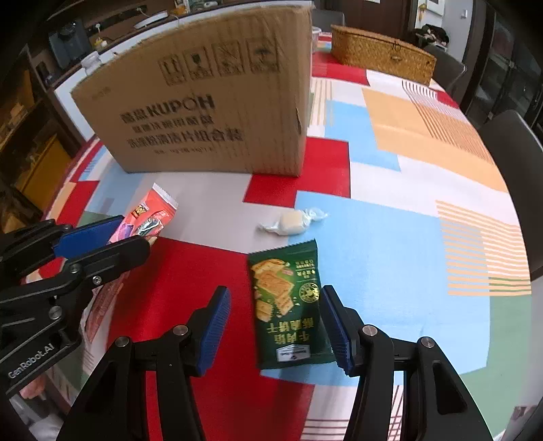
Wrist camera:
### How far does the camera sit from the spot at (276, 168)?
The spot at (276, 168) lies at roughly 185 mm from the camera.

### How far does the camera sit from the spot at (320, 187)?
The spot at (320, 187) lies at roughly 188 mm from the camera.

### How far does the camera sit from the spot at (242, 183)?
The spot at (242, 183) lies at roughly 196 mm from the camera.

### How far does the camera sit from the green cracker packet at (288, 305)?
The green cracker packet at (288, 305) lies at roughly 133 mm from the camera.

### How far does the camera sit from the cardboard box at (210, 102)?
The cardboard box at (210, 102) lies at roughly 123 mm from the camera.

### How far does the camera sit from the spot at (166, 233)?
The spot at (166, 233) lies at roughly 179 mm from the camera.

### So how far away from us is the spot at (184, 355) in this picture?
From the lens, the spot at (184, 355) is about 64 mm away.

